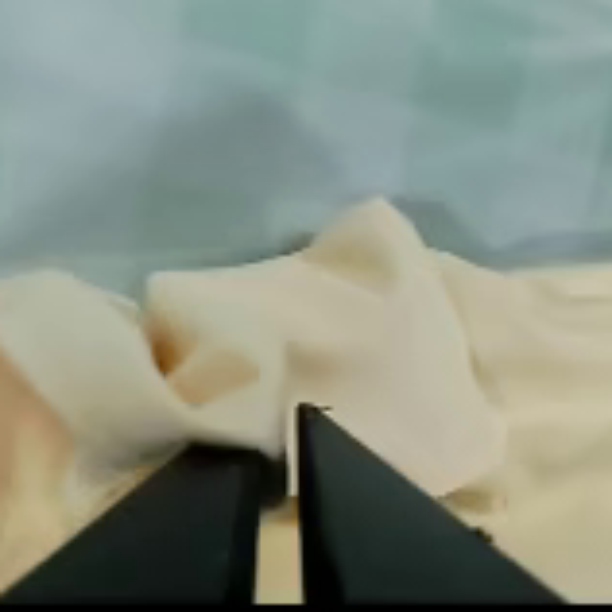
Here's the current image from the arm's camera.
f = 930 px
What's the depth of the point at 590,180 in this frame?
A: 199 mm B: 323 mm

B: 323 mm

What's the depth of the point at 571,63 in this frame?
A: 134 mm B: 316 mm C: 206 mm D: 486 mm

B: 316 mm

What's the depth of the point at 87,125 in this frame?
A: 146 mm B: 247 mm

B: 247 mm

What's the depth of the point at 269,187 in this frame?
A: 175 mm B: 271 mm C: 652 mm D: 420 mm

B: 271 mm

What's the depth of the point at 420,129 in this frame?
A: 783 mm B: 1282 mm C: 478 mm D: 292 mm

D: 292 mm

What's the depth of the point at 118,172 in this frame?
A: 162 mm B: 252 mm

B: 252 mm

